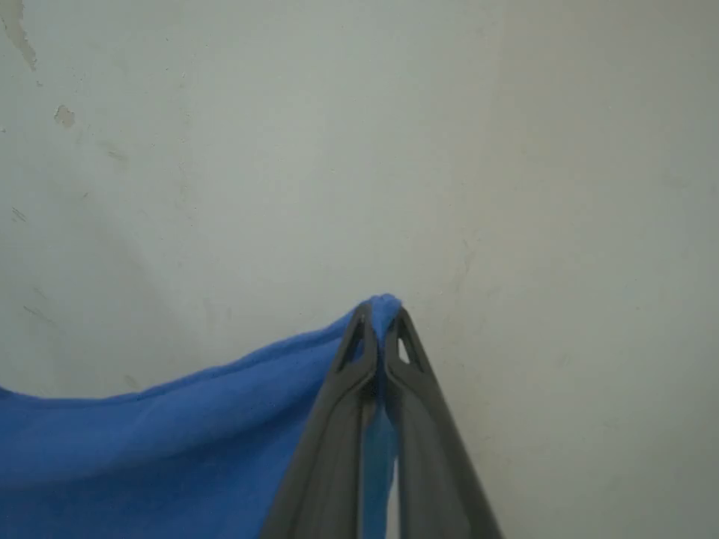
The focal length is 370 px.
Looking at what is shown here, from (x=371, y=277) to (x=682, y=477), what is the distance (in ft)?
1.402

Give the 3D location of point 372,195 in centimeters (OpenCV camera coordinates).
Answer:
(1.0, -6.0, 29.8)

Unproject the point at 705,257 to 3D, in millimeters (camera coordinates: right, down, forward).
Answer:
(294, -10, 290)

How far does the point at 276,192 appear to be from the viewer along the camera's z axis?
0.305 metres

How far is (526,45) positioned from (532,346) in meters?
0.250

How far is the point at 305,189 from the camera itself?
301 millimetres

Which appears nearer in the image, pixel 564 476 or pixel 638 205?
pixel 638 205

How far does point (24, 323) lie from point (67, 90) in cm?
22.2

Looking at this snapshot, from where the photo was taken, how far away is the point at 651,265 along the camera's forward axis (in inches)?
11.67

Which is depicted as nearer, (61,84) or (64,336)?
(61,84)

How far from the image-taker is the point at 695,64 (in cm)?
24.3

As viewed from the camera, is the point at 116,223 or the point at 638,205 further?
the point at 116,223

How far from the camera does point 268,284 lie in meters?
0.333

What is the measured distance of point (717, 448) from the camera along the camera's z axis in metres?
0.365

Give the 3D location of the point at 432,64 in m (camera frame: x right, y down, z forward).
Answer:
(0.053, -0.149, 0.262)

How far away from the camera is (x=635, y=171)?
0.272 m

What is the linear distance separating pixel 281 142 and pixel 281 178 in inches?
1.09

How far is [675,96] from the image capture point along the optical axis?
251 millimetres

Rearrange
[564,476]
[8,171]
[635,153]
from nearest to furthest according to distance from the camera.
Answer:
[635,153] < [8,171] < [564,476]

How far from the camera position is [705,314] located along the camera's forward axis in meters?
0.307

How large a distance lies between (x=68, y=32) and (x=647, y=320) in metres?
0.543

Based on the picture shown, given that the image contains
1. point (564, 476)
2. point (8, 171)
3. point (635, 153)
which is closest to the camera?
point (635, 153)

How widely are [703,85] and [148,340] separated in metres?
0.508
